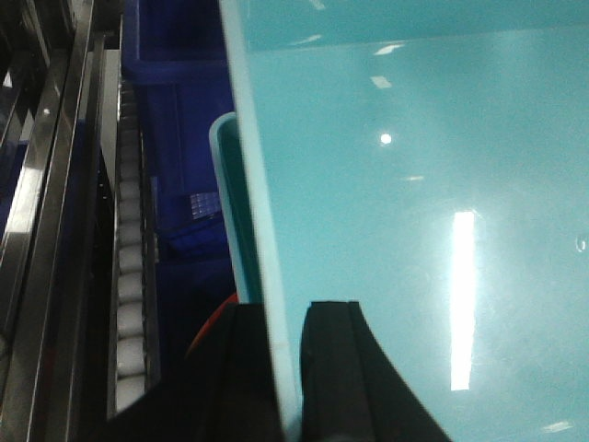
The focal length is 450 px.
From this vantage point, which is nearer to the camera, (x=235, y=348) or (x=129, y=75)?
(x=235, y=348)

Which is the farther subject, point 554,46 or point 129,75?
point 129,75

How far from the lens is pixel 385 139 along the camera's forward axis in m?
0.22

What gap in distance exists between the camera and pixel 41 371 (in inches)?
15.17

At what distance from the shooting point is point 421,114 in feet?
0.73

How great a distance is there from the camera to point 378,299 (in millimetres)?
199

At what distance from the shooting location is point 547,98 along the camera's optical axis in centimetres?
23.6

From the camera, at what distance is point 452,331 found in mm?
197

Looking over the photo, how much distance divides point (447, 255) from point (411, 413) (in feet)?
0.47

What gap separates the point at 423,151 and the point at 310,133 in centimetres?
5.5

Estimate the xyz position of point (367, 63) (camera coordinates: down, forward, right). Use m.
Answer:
(-0.070, 0.231, 0.043)

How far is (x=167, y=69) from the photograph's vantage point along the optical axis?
1.412 feet

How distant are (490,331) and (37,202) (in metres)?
0.46

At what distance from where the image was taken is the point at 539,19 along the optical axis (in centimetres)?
23.9

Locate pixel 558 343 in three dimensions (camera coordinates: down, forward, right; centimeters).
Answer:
(6.4, 20.4, 12.3)

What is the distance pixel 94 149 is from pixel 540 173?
0.52m

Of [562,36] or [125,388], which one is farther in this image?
[125,388]
